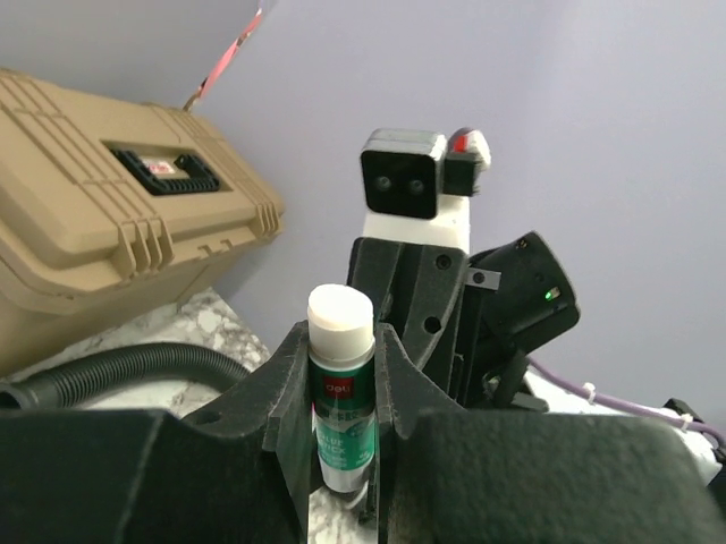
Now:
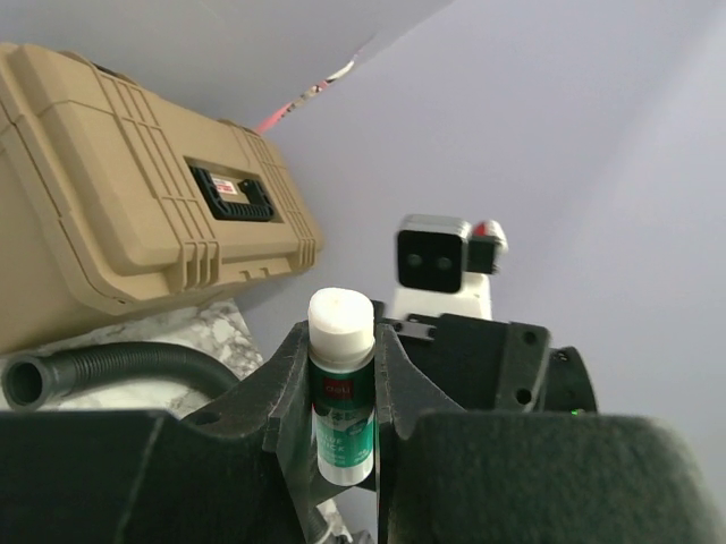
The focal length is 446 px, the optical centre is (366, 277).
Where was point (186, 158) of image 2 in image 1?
[104, 141]
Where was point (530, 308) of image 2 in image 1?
[507, 212]
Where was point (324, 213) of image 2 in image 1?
[278, 176]
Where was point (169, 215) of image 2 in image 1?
[96, 199]
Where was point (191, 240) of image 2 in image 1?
[128, 220]
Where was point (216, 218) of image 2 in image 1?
[153, 195]
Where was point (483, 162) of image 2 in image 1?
[421, 76]
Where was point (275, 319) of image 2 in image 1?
[259, 296]
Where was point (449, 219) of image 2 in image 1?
moved
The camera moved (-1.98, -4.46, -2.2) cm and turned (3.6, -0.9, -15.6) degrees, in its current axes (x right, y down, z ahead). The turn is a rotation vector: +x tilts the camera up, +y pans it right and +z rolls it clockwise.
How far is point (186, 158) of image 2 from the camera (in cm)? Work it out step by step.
Same point in image 1: (104, 141)
Lens distortion: small
With the camera's turn undone = (104, 141) rotated by (-3.6, 0.9, 15.6) degrees = (160, 110)
Parallax in y = 110 − 158 = -48 px
Pixels from centre = 110 − 277 = -167 px
Depth = (focal length × move down − pixels from centre × move ahead) / parallax = (446 × (-4.46) − (-167) × (-2.2)) / (-48) = (-1989.16 − 367.4) / (-48) = -2356.56 / (-48) = 49.1 cm
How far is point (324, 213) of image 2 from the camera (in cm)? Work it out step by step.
Same point in image 1: (278, 176)
Lens distortion: small
With the camera's turn undone = (278, 176) rotated by (-3.6, 0.9, 15.6) degrees = (312, 186)
Parallax in y = 186 − 213 = -27 px
Pixels from centre = 186 − 277 = -91 px
Depth = (focal length × move down − pixels from centre × move ahead) / parallax = (446 × (-4.46) − (-91) × (-2.2)) / (-27) = (-1989.16 − 200.2) / (-27) = -2189.36 / (-27) = 81.1 cm
